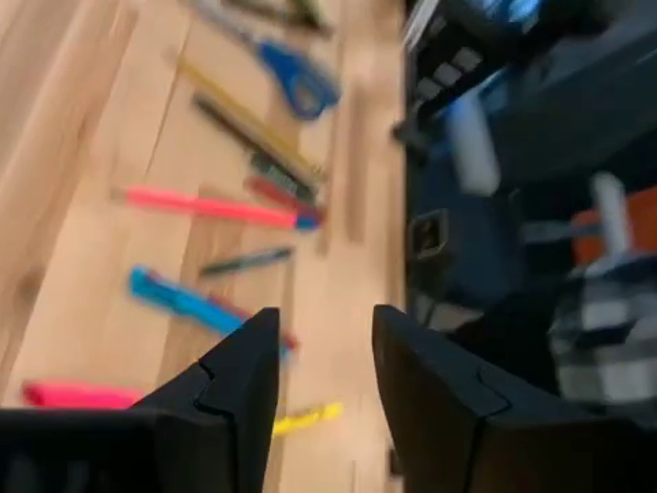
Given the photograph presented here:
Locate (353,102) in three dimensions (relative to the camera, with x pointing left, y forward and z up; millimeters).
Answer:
(-28, 520, 167)

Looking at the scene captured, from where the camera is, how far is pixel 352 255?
0.443 metres

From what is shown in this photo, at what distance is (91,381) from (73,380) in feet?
0.035

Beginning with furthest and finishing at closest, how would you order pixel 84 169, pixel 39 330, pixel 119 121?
pixel 119 121 > pixel 84 169 > pixel 39 330

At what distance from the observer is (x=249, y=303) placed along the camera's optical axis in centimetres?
35.8

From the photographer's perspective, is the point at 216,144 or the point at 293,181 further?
the point at 293,181

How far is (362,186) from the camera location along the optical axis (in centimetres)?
48.2

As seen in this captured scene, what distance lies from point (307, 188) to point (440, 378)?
371mm

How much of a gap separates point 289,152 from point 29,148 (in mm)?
223

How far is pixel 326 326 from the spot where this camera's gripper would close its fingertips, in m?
0.292

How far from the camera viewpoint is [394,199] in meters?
0.509

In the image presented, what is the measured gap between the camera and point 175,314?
317 millimetres

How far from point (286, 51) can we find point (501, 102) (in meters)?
0.702

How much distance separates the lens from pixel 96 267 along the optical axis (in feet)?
0.962

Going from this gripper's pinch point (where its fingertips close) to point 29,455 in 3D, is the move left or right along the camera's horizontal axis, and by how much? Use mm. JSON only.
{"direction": "left", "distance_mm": 24}

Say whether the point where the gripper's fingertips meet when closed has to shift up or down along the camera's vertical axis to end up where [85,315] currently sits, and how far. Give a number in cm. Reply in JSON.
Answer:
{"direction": "down", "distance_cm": 2.6}

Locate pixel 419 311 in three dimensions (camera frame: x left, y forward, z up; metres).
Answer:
(-0.093, 0.470, -0.067)

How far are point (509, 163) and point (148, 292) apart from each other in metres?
0.872

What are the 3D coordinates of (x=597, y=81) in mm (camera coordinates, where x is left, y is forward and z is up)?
(-547, 954, 337)

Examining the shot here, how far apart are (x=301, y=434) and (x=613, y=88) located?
3.123ft

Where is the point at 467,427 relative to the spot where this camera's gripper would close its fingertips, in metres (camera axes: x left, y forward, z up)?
(-0.019, -0.046, -0.005)

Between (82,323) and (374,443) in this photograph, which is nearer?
(82,323)

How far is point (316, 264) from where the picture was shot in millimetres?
412

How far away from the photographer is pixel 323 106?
0.481 meters

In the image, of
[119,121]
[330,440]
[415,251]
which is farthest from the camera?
[415,251]

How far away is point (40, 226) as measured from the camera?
0.279m
